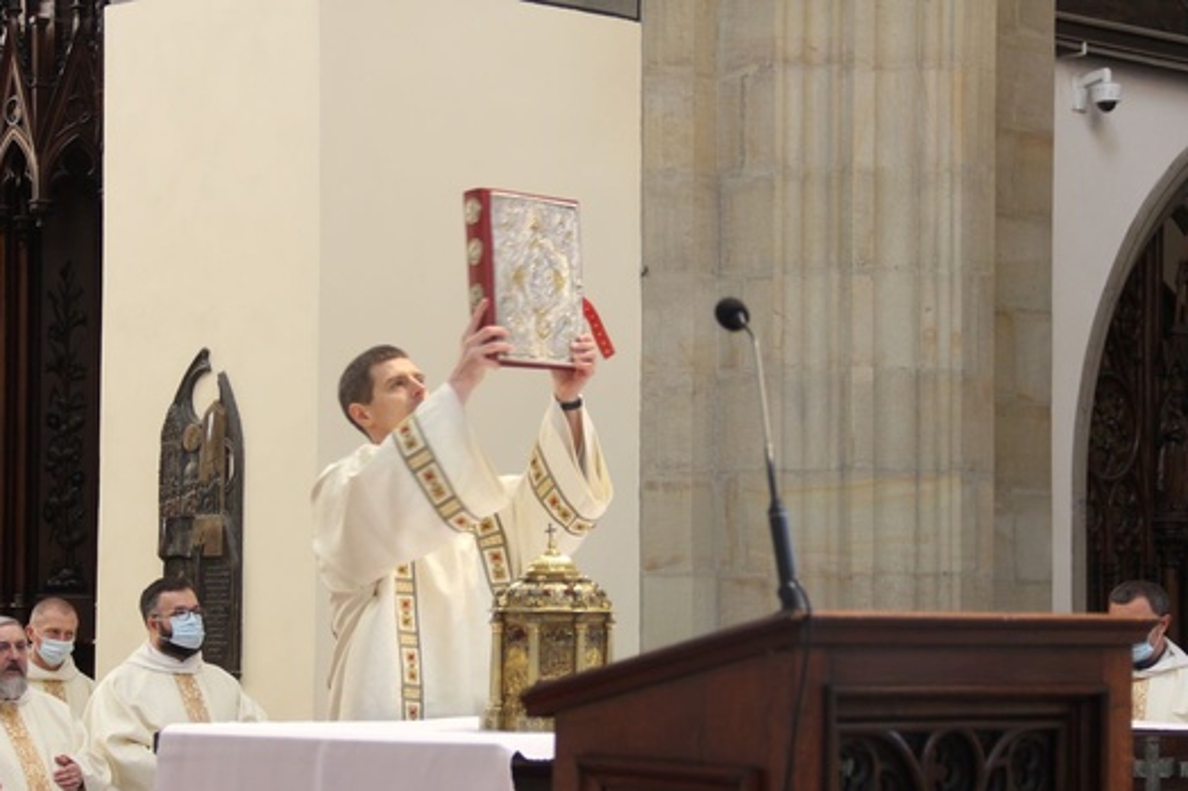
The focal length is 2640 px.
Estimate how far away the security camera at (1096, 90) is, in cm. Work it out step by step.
Edges: (1073, 90), (1121, 90)
Actual span parallel to the image plane ≈ 19.3 cm
Span in pixels = 1121 - 1073 = 48 px
Distance = focal length * actual span / span in pixels = 2640 * 19.3 / 48 = 1061.5 cm
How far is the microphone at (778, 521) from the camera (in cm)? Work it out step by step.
Edges: (730, 296), (800, 613)
Actual span parallel to the image plane ≈ 39.8 cm
Span in pixels = sqrt((800 - 730)^2 + (613 - 296)^2) = 325 px
Distance = focal length * actual span / span in pixels = 2640 * 39.8 / 325 = 323.3 cm
